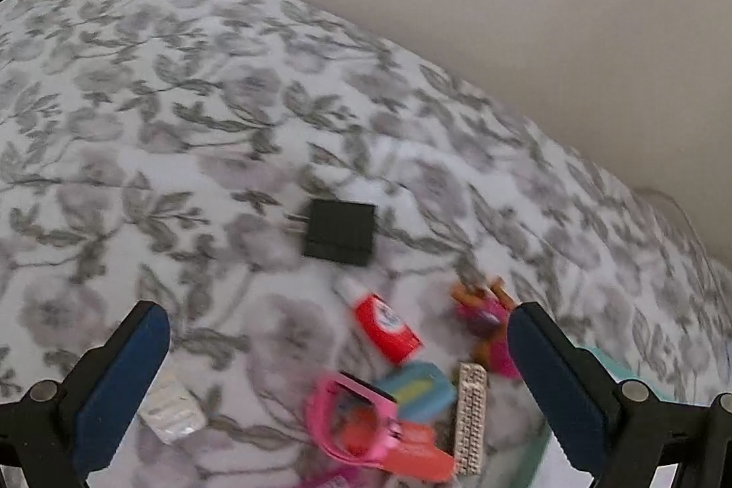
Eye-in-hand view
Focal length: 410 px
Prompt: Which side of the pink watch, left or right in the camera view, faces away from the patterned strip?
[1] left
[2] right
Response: 1

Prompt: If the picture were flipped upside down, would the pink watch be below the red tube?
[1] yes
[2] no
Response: 2

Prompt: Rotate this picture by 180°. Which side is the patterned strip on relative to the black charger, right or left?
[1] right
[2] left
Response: 2

